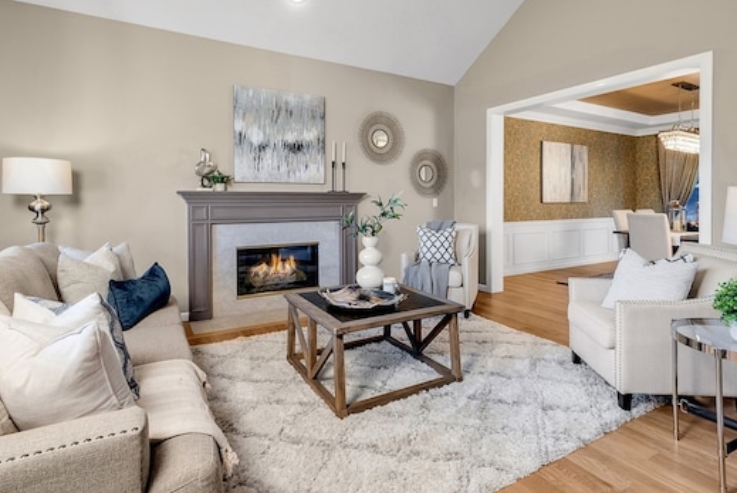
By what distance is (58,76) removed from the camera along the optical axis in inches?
138

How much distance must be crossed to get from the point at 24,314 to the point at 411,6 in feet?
13.9

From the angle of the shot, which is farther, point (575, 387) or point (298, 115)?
point (298, 115)

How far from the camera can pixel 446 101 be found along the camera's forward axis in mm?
5538

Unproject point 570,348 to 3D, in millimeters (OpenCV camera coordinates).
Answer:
(1465, 741, 3116)

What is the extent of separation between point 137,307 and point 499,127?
4.26 meters

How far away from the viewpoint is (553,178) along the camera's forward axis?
6.77m

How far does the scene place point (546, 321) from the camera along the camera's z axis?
3.99m

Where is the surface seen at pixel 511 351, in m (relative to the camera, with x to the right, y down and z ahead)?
(1.06, 0.77, 3.16)

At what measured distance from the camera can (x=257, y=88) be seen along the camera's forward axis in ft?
14.0

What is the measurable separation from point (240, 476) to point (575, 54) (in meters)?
4.36

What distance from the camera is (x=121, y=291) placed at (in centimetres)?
254

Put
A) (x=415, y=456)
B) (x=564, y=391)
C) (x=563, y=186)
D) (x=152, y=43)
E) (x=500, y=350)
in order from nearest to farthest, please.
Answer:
(x=415, y=456) < (x=564, y=391) < (x=500, y=350) < (x=152, y=43) < (x=563, y=186)

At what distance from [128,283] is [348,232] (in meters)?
2.56

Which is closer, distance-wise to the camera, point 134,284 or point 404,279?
point 134,284

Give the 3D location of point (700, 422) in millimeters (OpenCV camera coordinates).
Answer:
(1688, 893, 2174)

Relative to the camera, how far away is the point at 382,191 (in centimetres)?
510

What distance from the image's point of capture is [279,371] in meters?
2.83

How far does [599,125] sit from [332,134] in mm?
5010

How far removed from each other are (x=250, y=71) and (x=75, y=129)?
1.61 metres

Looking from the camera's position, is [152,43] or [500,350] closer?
[500,350]

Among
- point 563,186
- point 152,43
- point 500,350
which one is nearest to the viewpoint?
point 500,350

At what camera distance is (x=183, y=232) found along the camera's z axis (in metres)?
4.04
